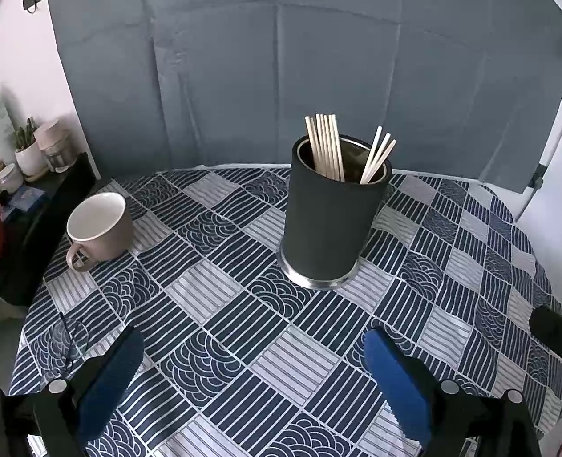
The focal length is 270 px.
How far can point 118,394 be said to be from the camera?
2.88 inches

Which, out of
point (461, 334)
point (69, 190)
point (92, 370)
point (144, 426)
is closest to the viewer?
point (92, 370)

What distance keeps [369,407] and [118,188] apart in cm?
57.1

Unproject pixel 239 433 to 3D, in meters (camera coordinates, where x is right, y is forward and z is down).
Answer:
(-0.038, 0.223, 0.210)

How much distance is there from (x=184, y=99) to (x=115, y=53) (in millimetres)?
159

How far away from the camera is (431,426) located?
5.3 centimetres

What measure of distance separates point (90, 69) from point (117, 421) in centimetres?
54.9

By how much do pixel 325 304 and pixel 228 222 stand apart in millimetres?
201

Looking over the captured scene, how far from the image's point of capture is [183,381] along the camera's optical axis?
257 millimetres

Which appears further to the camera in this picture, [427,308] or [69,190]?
[69,190]

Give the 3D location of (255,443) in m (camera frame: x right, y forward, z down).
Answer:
(-0.020, 0.217, 0.218)

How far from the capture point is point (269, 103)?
45.2 cm

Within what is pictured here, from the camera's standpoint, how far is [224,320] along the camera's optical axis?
317mm

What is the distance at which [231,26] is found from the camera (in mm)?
343

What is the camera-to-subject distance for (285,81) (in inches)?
16.68

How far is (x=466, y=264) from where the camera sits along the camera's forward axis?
0.409 metres

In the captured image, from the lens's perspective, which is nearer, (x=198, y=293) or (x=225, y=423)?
(x=225, y=423)

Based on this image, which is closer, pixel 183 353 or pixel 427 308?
pixel 183 353

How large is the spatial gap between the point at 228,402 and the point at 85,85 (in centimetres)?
56.2

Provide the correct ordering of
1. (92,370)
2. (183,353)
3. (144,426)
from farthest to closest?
(183,353) > (144,426) > (92,370)

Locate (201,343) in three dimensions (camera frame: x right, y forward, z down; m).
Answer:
(-0.092, 0.293, 0.134)

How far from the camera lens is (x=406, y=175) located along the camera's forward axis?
1.898ft

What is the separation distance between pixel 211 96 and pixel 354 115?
0.863 feet
